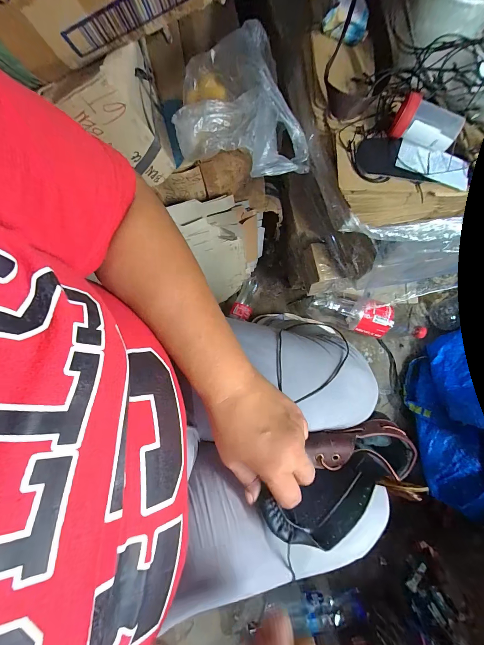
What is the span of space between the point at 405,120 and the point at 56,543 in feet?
1.515

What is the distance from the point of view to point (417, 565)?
60.8 centimetres

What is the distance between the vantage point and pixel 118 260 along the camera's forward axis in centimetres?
23.9

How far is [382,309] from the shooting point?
2.272 feet

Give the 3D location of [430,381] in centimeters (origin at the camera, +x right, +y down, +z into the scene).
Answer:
(45.7, 14.4, 69.0)

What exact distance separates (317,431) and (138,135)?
441 millimetres

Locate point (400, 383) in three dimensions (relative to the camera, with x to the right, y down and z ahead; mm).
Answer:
(408, 158, 732)

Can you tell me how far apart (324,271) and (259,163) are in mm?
283

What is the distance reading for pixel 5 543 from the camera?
0.106 metres

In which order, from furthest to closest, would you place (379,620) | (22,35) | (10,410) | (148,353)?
(379,620), (22,35), (148,353), (10,410)

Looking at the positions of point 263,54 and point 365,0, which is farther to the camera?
point 263,54

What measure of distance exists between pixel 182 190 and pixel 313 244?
0.280m

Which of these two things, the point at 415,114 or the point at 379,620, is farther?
the point at 379,620

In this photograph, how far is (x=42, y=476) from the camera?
11.9cm

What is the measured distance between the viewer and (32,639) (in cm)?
10.8

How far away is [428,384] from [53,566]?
2.569ft

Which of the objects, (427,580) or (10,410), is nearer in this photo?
(10,410)

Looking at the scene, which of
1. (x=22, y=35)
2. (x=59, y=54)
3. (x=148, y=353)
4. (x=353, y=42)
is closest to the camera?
(x=148, y=353)

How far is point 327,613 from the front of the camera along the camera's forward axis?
0.600 metres

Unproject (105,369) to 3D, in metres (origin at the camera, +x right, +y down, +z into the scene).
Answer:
(-0.074, 0.025, 0.154)

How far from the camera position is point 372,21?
1.163 ft

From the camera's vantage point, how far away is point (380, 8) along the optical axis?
340mm

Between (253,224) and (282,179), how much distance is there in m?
0.124
